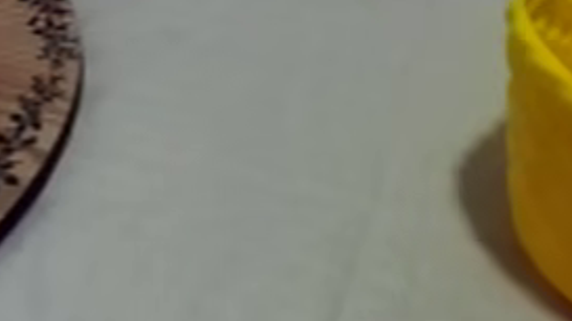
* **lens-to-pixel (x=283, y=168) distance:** 0.363 m
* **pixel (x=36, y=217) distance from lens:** 0.334 m
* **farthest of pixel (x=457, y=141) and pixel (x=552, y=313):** pixel (x=457, y=141)
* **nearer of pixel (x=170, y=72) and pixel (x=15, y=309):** pixel (x=15, y=309)
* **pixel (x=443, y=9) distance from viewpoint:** 0.454 m
